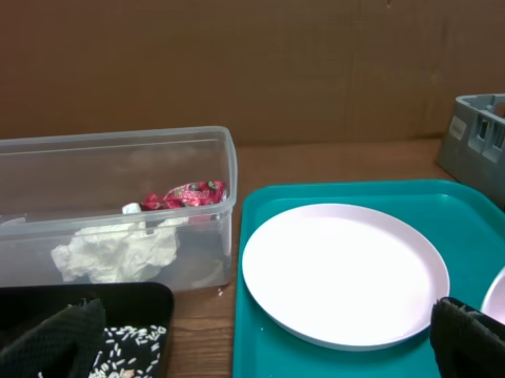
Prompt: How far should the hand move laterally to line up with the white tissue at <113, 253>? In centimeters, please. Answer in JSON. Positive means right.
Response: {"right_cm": -12.8}

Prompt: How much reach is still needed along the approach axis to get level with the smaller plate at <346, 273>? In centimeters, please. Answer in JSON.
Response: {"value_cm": 19.1}

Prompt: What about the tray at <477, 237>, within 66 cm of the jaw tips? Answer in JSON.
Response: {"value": true}

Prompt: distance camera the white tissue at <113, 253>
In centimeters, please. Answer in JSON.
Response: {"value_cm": 27.9}

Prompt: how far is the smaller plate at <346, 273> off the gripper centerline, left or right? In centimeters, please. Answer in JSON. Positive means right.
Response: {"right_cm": 7.5}

